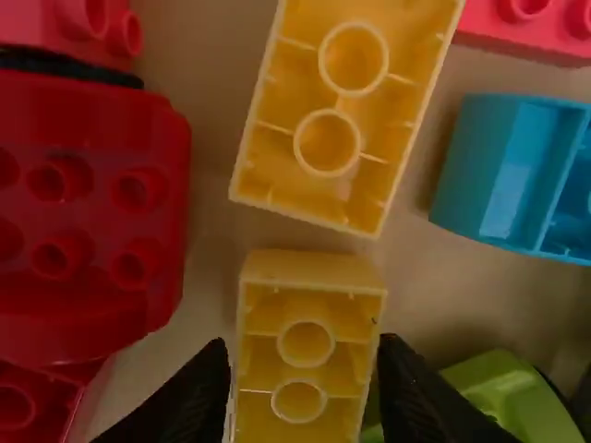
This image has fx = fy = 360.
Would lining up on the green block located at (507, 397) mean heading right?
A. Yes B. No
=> A
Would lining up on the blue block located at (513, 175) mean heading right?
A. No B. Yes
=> B
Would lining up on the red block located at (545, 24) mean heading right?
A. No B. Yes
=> B
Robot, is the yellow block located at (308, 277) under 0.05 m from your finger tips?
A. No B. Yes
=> B
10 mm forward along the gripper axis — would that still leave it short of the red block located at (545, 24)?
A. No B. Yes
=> B
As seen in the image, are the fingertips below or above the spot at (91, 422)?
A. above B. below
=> A
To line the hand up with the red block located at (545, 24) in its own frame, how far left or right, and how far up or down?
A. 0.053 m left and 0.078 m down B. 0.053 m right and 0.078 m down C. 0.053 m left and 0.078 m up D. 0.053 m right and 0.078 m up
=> D
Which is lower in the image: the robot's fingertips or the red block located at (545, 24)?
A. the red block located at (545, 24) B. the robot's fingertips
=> B
